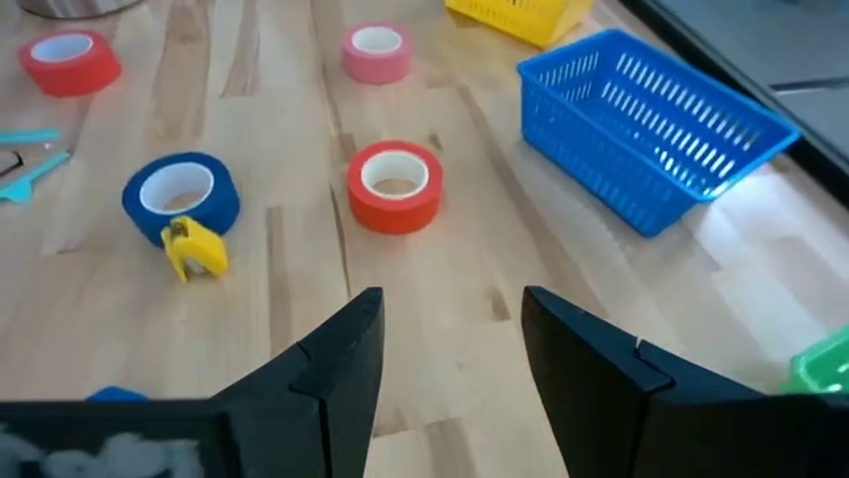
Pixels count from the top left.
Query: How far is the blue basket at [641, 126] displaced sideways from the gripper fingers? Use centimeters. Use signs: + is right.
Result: +16.6
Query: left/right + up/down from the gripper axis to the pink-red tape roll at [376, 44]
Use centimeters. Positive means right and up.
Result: -5.2, +8.1
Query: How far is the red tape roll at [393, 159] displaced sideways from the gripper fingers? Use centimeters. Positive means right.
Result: -3.0
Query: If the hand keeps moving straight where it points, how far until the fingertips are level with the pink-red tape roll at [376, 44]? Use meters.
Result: 0.323
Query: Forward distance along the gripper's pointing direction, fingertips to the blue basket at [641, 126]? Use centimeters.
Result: 25.9
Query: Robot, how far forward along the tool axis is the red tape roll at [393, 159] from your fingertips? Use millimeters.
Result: 194
